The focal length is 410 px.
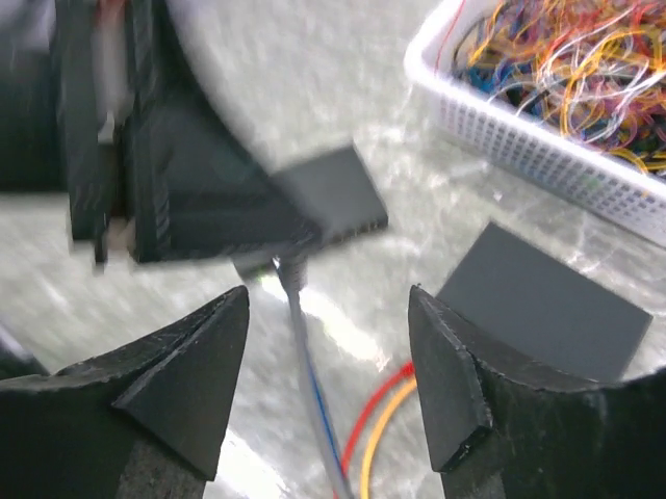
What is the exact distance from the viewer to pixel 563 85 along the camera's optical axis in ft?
1.15

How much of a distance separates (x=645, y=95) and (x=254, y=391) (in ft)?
1.37

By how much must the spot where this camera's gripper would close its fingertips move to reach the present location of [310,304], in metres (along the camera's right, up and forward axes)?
(-0.024, -0.037, 0.249)

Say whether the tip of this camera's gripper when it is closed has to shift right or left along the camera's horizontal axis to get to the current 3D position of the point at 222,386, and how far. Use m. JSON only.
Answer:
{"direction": "left", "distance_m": 0.029}

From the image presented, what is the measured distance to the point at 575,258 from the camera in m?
0.40

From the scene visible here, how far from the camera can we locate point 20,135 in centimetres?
12.0

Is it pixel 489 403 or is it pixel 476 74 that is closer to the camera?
pixel 489 403

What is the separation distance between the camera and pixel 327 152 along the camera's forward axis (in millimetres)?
446

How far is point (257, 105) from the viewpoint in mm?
514

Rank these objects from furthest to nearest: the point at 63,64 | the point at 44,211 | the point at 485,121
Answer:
the point at 44,211, the point at 485,121, the point at 63,64

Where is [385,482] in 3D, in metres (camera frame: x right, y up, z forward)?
(0.036, -0.192, 0.330)

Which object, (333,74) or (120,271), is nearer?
(120,271)

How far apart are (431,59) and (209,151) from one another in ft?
1.07

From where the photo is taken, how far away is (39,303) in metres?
0.42

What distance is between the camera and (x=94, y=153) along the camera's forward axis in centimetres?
12.1

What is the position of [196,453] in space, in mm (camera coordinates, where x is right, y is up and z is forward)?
(-35, -49, 97)

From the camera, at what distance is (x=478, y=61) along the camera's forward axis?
404mm

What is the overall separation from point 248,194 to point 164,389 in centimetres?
10.0

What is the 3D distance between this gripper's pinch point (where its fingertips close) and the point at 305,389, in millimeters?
243

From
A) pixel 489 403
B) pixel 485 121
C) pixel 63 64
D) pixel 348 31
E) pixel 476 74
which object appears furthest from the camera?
pixel 348 31

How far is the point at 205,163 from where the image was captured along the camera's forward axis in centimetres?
15.5

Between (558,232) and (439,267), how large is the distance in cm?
12.9

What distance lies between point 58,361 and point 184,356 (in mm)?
394

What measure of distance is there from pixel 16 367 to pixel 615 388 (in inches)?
19.17

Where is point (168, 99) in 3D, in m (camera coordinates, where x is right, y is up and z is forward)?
(-0.061, 0.052, 0.143)

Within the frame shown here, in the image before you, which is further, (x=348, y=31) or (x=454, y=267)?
(x=348, y=31)

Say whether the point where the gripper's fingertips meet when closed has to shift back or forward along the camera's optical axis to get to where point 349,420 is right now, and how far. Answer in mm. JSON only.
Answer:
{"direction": "forward", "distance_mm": 203}
